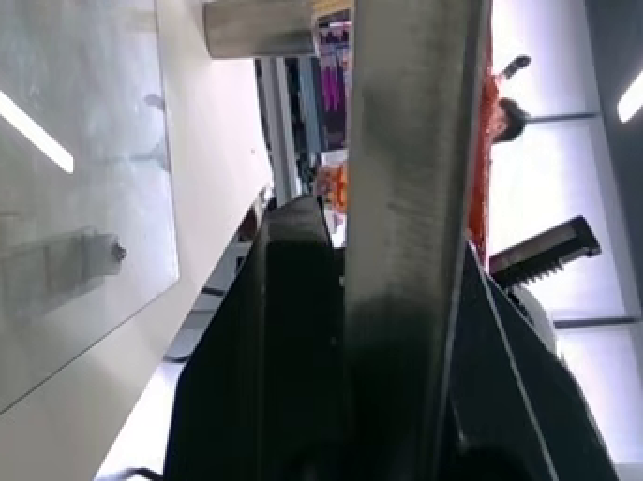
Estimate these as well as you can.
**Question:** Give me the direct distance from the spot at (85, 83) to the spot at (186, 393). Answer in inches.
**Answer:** ~8.0in

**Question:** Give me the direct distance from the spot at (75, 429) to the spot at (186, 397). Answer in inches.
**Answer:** ~7.5in

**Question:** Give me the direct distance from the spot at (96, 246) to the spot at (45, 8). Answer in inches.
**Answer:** ~3.2in

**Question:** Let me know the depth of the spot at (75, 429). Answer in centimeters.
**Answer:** ~23.8cm

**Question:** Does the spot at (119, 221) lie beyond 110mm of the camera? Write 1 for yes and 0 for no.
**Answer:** 1

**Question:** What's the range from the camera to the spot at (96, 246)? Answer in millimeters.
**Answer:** ~251mm

